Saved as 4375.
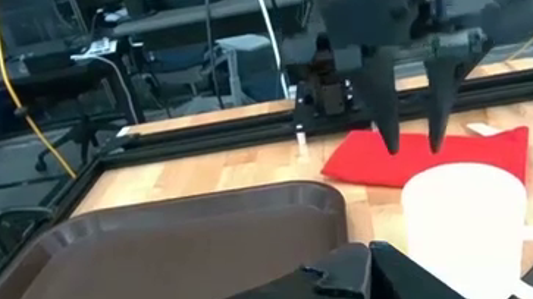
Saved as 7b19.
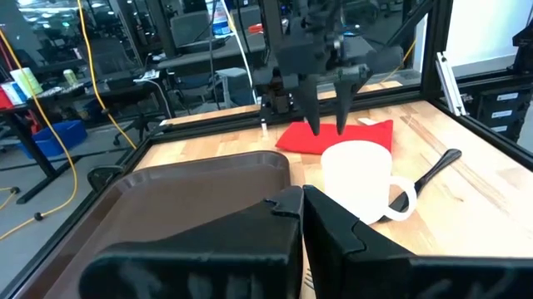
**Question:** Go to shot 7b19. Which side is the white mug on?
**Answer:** right

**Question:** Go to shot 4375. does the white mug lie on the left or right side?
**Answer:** right

